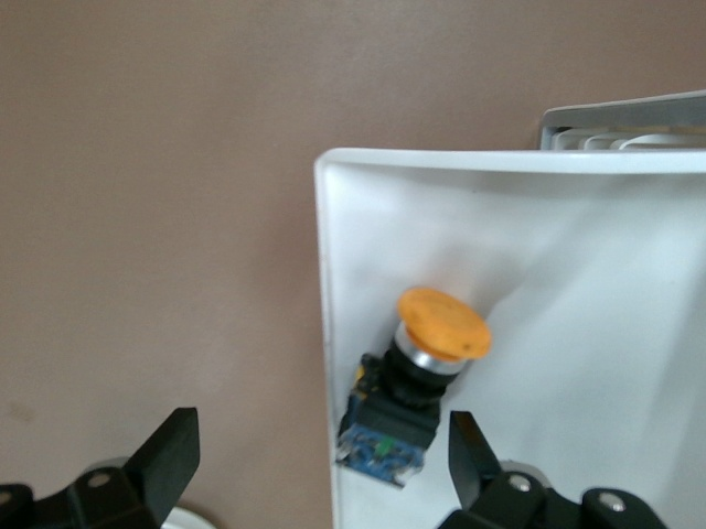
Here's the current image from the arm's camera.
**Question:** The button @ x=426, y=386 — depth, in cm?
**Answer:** Approx. 16.4 cm.

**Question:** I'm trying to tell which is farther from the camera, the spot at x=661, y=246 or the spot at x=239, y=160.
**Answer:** The spot at x=239, y=160.

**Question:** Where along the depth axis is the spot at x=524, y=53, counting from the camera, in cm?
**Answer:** Approx. 33.3 cm.

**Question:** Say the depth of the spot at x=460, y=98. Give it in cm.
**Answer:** Approx. 34.8 cm.

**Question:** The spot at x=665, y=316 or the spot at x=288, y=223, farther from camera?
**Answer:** The spot at x=288, y=223.

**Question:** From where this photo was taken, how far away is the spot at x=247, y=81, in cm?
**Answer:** Approx. 35.8 cm.

